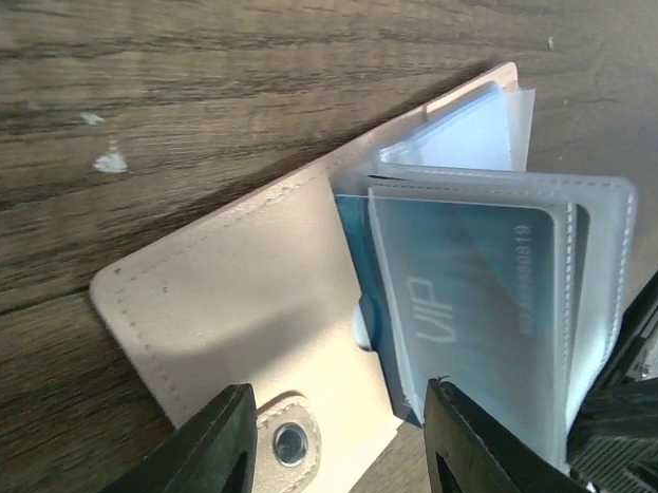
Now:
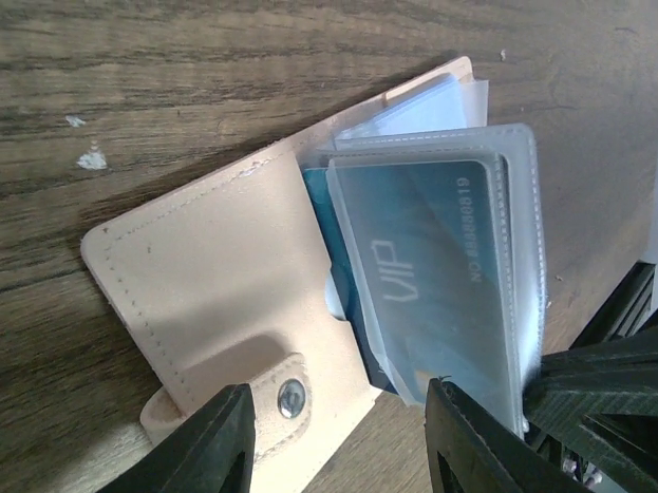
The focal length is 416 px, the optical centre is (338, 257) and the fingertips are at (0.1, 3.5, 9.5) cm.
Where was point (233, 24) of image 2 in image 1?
[270, 6]
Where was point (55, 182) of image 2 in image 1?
[69, 187]
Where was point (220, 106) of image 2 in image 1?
[252, 99]
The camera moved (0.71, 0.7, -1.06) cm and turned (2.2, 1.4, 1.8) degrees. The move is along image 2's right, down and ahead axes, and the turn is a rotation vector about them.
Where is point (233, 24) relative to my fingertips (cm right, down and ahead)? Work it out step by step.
Match in image 1: (270, 6)
Lens distortion: small
Corrected for the turn = (270, 6) rotated by (-2.2, -1.4, -1.8) degrees = (254, 29)
Shift in x = 254 - 233 = 21 px
Pixels from centre = 254 - 338 = -84 px
Depth = (focal length · move right - pixels from centre · move ahead) / shift = (416 · 0.71 - (-84) · (-1.06)) / 21 = (295.36 - 89.04) / 21 = 206.32 / 21 = 9.8 cm
Right of the camera = (x - centre x) · depth / focal length = (233 - 338) · 9.8 / 416 = -2.5 cm
Down from the camera = (y - centre y) · depth / focal length = (24 - 257) · 9.8 / 416 = -5.5 cm
From the fingertips = (right, down, depth) - fingertips = (-2.5, -5.5, 9.8) - (0.1, 3.5, 9.5) = (-2.6, -9.0, 0.3) cm
Would the fingertips close on that exact spot? no
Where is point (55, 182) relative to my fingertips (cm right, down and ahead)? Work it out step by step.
Match in image 1: (69, 187)
Lens distortion: small
Corrected for the turn = (69, 187) rotated by (-2.2, -1.4, -1.8) degrees = (54, 211)
Shift in y = 211 - 182 = 29 px
Pixels from centre = 211 - 257 = -46 px
Depth = (focal length · move down - pixels from centre · move ahead) / shift = (416 · 0.7 - (-46) · (-1.06)) / 29 = (291.2 - 48.76) / 29 = 242.44 / 29 = 8.4 cm
Right of the camera = (x - centre x) · depth / focal length = (55 - 338) · 8.4 / 416 = -5.7 cm
Down from the camera = (y - centre y) · depth / focal length = (182 - 257) · 8.4 / 416 = -1.5 cm
From the fingertips = (right, down, depth) - fingertips = (-5.7, -1.5, 8.4) - (0.1, 3.5, 9.5) = (-5.8, -5.0, -1.1) cm
Would the fingertips close on that exact spot? no
